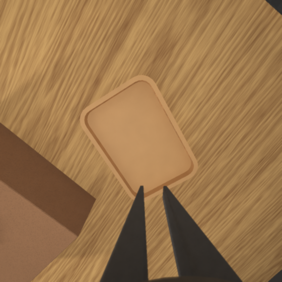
Weighing the tray at <139, 138> against point <167, 268> for camera distance, the nearer is the tray at <139, 138>.
The camera's distance to point <31, 128> comes out to 247 millimetres.
In this image, the depth of point <97, 58> is roughly 223 millimetres.
Point <14, 147> has a depth from the camera of 228 millimetres.
Depth-wise, of point <239, 271> and point <64, 114>, the nearer is point <64, 114>.
